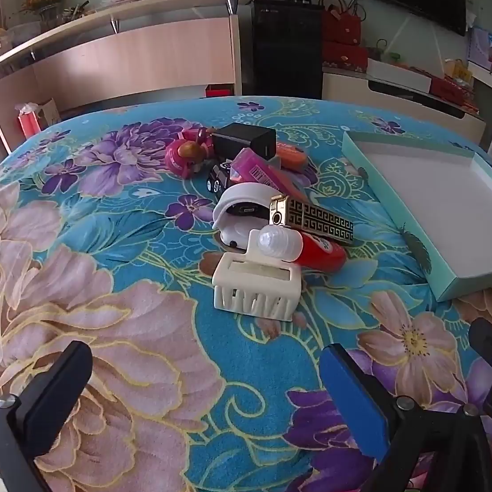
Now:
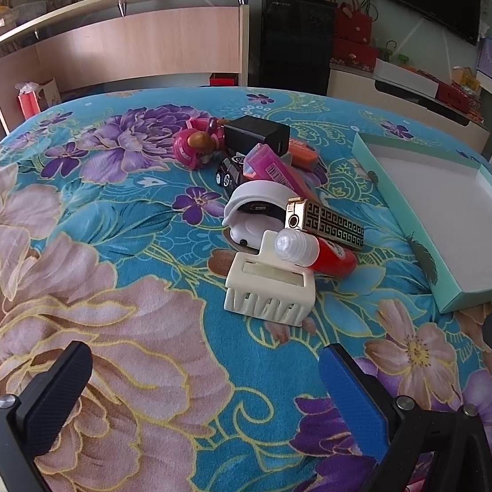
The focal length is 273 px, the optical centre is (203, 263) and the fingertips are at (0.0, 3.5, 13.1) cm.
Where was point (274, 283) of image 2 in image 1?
[260, 278]
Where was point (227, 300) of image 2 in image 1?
[216, 298]
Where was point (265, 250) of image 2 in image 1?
[251, 249]
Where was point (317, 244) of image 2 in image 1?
[300, 239]
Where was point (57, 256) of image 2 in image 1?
[57, 266]
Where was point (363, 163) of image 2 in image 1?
[353, 160]
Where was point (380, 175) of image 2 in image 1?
[369, 171]
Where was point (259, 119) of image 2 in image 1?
[248, 126]
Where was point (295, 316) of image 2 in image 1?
[284, 311]
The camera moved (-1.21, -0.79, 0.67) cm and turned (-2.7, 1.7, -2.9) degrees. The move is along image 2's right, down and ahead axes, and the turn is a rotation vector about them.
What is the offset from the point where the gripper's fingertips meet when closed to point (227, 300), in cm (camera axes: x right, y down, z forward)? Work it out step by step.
Match in image 1: (216, 298)
Lens distortion: small
Corrected for the turn = (216, 298) rotated by (2.7, -1.7, 2.9) degrees = (206, 285)
Parallax in x = 206 - 227 = -21 px
Pixels from centre = 206 - 203 = 3 px
Depth = (focal length * move right - pixels from centre * move ahead) / parallax = (273 * (-1.21) - 3 * 0.67) / (-21) = (-330.33 - 2.01) / (-21) = -332.34 / (-21) = 15.8 cm
Right of the camera = (x - centre x) * depth / focal length = (227 - 203) * 15.8 / 273 = 1.4 cm
Down from the camera = (y - centre y) * depth / focal length = (300 - 263) * 15.8 / 273 = 2.1 cm
Offset = (right, down, depth) - fingertips = (1.4, 2.1, 15.8) - (0.0, 3.5, 13.1) = (1.4, -1.4, 2.7) cm
Would closing now pinch that exact spot? no
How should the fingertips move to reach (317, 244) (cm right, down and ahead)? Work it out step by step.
Match in image 1: (300, 239)
Lens distortion: too large to triangulate
Depth: about 14.7 cm
Right of the camera: about 6.5 cm
Down from the camera: about -1.1 cm
Offset = (right, down, depth) - fingertips = (6.5, -1.1, 14.7) - (0.0, 3.5, 13.1) = (6.5, -4.6, 1.6) cm
Would closing now pinch that exact spot? no
